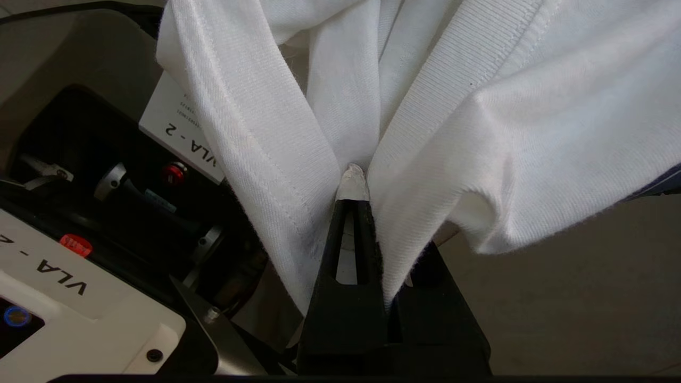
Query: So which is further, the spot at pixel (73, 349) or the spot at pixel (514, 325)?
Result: spot at pixel (514, 325)
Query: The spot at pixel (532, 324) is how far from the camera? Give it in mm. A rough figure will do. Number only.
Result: 715
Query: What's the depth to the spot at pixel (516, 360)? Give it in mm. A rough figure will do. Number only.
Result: 772
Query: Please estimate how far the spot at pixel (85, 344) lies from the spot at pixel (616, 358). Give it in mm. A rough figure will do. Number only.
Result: 944
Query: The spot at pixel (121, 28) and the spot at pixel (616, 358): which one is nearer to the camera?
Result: spot at pixel (121, 28)
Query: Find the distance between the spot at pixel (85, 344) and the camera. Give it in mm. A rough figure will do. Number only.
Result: 210
